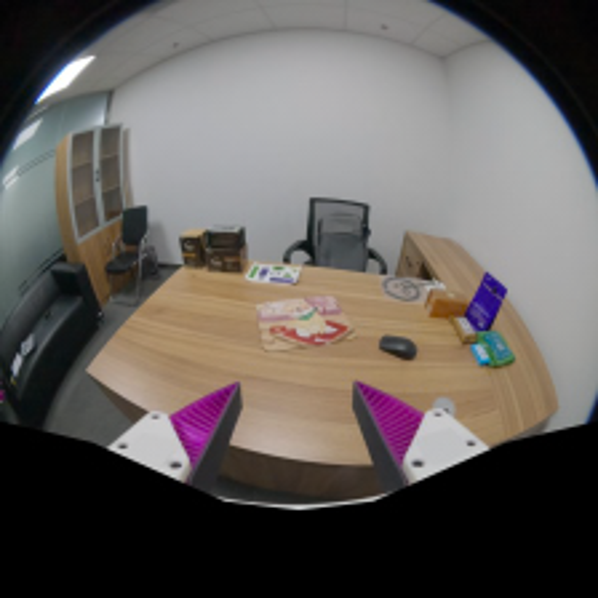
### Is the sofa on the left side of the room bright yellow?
No, it's black.

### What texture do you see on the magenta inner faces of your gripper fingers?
Parallel ridges.

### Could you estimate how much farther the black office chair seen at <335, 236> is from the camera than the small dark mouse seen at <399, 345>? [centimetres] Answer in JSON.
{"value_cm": 85.8}

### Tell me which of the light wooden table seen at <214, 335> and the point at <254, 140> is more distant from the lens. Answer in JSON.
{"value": "point at <254, 140>"}

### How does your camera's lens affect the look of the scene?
Wide fisheye distortion with dark edges.

